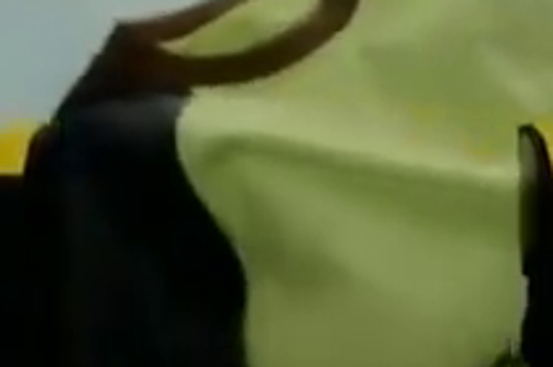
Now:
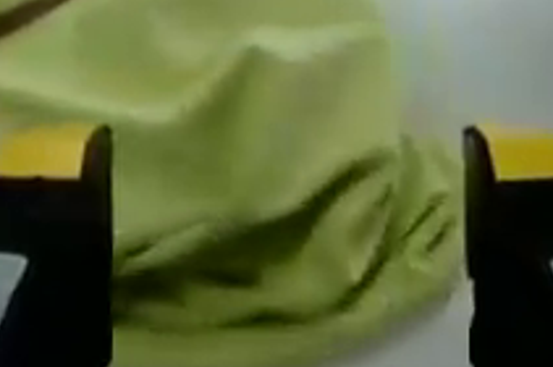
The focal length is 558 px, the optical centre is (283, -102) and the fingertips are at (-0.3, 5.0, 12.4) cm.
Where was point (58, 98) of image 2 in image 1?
[387, 156]
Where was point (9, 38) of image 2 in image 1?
[280, 76]
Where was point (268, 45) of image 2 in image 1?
out of view
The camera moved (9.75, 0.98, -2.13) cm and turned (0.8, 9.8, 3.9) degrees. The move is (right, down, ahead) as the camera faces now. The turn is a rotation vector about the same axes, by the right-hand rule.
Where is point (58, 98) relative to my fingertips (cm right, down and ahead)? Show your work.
Same point in image 1: (387, 156)
Lens distortion: too large to triangulate
Depth ≈ 17.6 cm
Right of the camera ≈ -7.9 cm
Down from the camera ≈ 7.0 cm
Offset = (right, down, depth) - fingertips = (-7.9, 7.0, 17.6) - (-0.3, 5.0, 12.4) = (-7.6, 2.0, 5.2) cm
If I closed now, would that point be between the fingertips? no
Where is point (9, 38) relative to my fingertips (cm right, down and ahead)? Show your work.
Same point in image 1: (280, 76)
Lens distortion: too large to triangulate
Depth ≈ 23.7 cm
Right of the camera ≈ -13.1 cm
Down from the camera ≈ 6.7 cm
Offset = (right, down, depth) - fingertips = (-13.1, 6.7, 23.7) - (-0.3, 5.0, 12.4) = (-12.8, 1.7, 11.3) cm
If I closed now, would that point be between the fingertips? no
